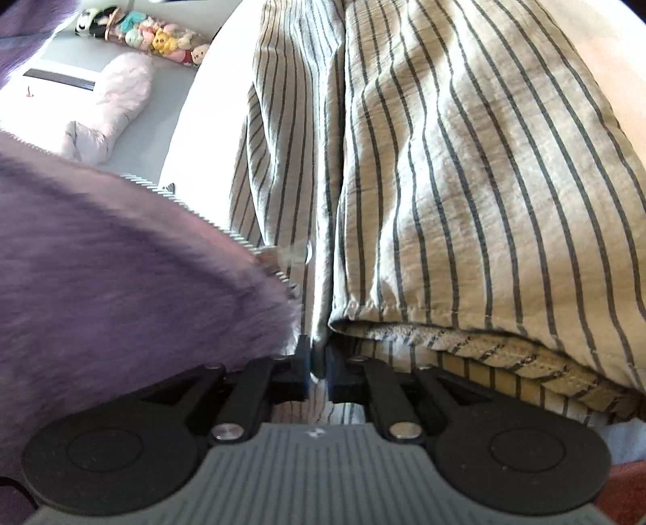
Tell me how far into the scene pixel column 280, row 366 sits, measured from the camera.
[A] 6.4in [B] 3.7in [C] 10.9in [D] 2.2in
[B]
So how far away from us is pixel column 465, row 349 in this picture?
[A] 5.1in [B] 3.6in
[B]
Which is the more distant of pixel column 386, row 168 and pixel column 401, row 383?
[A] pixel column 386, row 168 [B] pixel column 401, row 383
[A]
